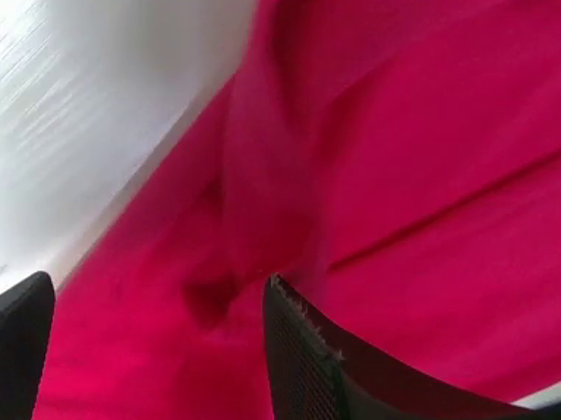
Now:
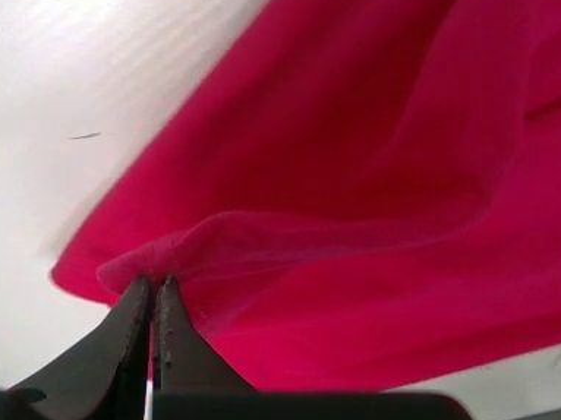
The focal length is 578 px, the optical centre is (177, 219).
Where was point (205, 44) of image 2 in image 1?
[123, 169]
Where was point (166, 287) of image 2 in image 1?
on the gripper
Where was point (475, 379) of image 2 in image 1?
out of view
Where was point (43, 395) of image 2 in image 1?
on the gripper
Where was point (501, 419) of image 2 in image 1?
out of view
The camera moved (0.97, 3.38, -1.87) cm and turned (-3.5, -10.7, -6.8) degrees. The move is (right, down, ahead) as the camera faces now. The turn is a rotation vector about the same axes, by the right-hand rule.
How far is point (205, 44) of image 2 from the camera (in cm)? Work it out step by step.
In image 1: (123, 169)
Lens distortion: small
With the camera's turn undone = (123, 169) rotated by (3.5, 10.7, 6.8) degrees = (240, 133)
Parallax in y = 133 − 44 = 89 px
Pixels from centre = 133 − 219 = -86 px
Depth = (focal length × move down − pixels from centre × move ahead) ÷ parallax = (578 × 3.38 − (-86) × (-1.87)) ÷ 89 = (1953.64 − 160.82) ÷ 89 = 1792.82 ÷ 89 = 20.1 cm
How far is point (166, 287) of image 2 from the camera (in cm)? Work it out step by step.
In image 1: it moves with the camera, so can't triangulate
Depth ≈ 13.4 cm
